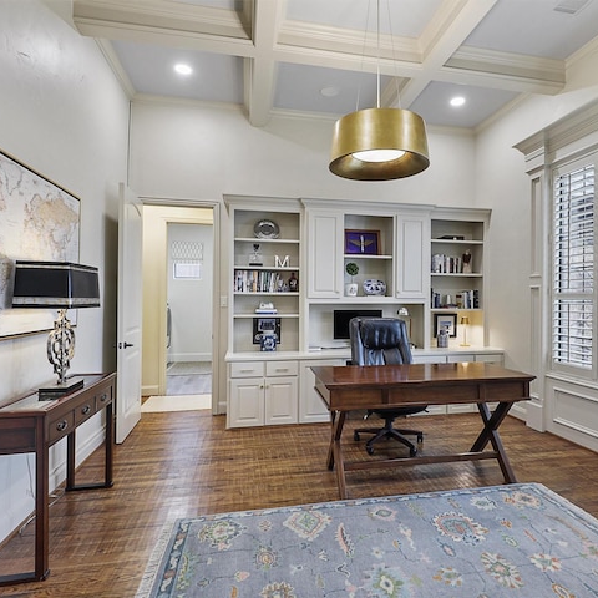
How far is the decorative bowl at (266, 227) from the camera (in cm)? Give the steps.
Edge pixels: (253, 228), (279, 228)
Actual size ~ 29.6 cm
Size in the image = 279 - 253 = 26 px
Focal length ~ 410 px
Distance = focal length * actual size / size in the image = 410 * 29.6 / 26 = 466.8 cm
